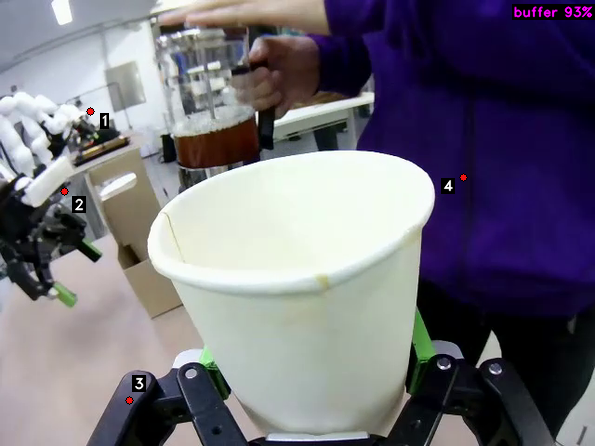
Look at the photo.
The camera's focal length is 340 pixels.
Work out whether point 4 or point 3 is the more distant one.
point 4

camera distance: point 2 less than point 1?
yes

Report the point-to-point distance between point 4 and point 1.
639cm

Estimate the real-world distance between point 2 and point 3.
232cm

